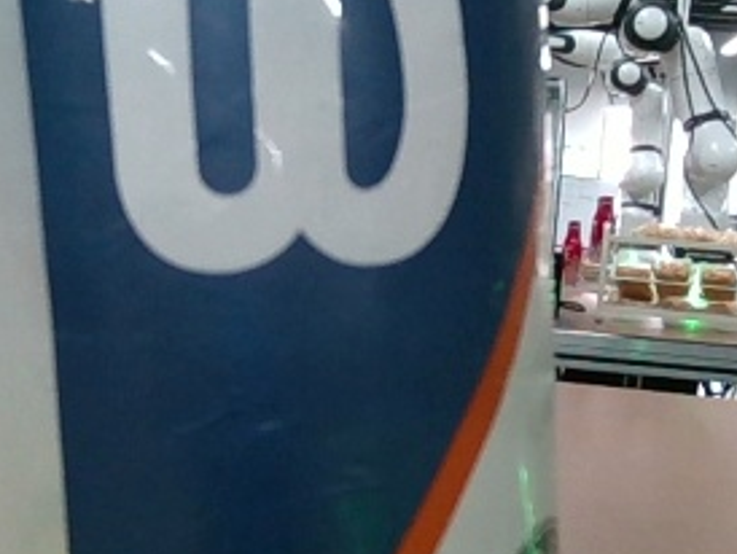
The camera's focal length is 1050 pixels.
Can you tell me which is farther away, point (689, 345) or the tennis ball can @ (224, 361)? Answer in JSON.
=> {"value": "point (689, 345)"}
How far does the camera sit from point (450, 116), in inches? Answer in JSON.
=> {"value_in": 3.7}
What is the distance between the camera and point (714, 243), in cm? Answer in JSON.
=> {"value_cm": 201.3}
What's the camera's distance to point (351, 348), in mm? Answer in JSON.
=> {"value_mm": 90}
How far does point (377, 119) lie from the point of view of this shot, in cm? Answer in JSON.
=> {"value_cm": 9.0}
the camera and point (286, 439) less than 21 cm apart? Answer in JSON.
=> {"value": true}
